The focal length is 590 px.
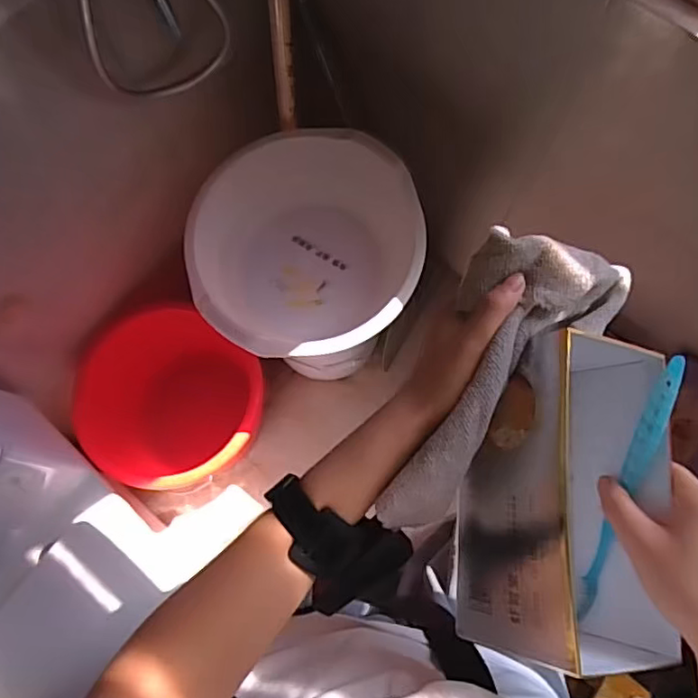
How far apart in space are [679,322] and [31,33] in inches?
41.98

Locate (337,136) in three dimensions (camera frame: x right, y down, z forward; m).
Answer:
(-0.019, -0.357, 0.988)

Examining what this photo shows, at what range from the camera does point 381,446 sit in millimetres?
350

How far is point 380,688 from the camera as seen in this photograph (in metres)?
0.37

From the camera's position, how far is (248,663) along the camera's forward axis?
0.33 metres

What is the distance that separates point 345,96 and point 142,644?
106.1cm

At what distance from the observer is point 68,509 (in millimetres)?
1022

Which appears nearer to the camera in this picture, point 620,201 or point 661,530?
point 661,530

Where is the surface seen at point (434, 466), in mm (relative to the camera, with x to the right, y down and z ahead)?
(49, 68, 337)

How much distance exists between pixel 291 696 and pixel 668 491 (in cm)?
27.3

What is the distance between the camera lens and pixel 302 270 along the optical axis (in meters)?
1.11

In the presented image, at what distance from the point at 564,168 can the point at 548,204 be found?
2.66 inches

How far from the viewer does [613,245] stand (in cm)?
103.4

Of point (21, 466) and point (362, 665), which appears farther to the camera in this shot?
point (21, 466)

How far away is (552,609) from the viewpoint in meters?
0.31

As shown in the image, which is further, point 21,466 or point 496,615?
point 21,466

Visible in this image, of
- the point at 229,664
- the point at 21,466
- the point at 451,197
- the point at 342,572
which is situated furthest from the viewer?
the point at 451,197

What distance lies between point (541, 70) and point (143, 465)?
3.570ft

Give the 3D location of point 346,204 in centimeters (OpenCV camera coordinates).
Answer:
(-0.4, -26.1, 106.0)

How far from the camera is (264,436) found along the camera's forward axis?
140.5cm

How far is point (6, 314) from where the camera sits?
1.04 meters

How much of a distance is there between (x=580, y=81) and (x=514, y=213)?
0.789 ft

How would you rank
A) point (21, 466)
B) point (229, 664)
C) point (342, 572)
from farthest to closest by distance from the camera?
point (21, 466)
point (342, 572)
point (229, 664)
